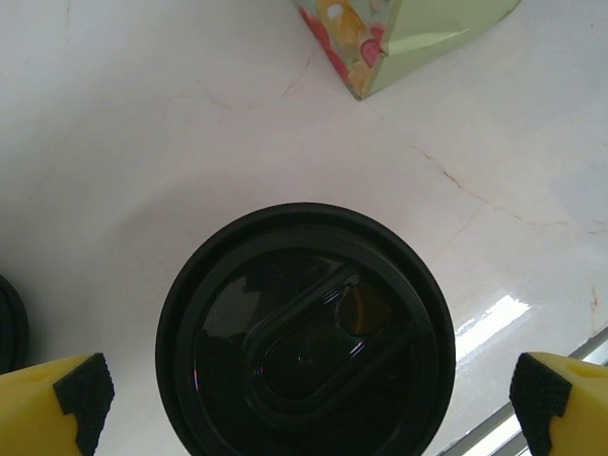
Question: The surface at <466, 225> — depth?
A. 38.3 centimetres B. 23.4 centimetres
Answer: B

Question: How far is the surface at <122, 453> from where the picture was taken?
A. 22.1 centimetres B. 10.9 centimetres
Answer: A

Question: How far does the surface at <141, 252> lie from the point of view of this shot?
A. 4.9 centimetres B. 8.2 centimetres C. 23.2 centimetres D. 13.8 centimetres
Answer: C

Question: What is the true 3D distance from the surface at <166, 127> to the surface at <122, 453>?
A. 39.8 centimetres B. 8.6 centimetres C. 85.8 centimetres D. 18.5 centimetres
Answer: D

